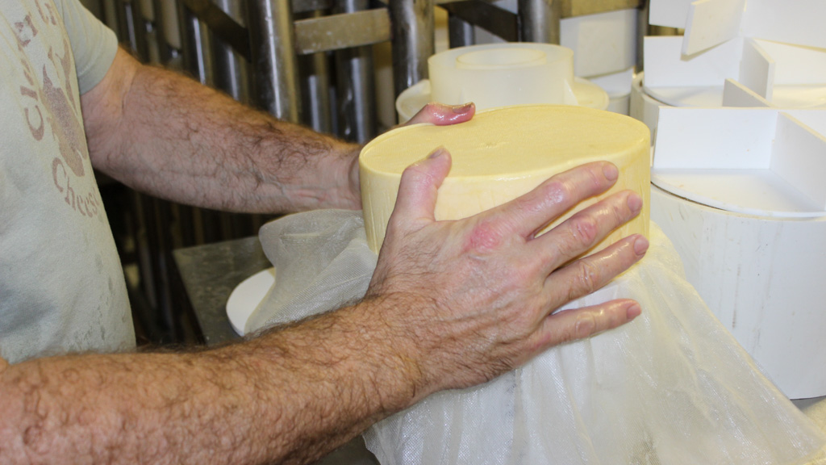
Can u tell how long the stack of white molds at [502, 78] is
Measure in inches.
Around 7.7 in
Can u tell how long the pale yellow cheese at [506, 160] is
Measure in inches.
Around 8.2 in
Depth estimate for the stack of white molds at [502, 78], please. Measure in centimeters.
Around 100.9 cm
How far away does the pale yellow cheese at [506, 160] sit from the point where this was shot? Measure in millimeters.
Around 755 mm
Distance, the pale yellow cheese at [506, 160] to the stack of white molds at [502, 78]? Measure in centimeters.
Around 27.1 cm
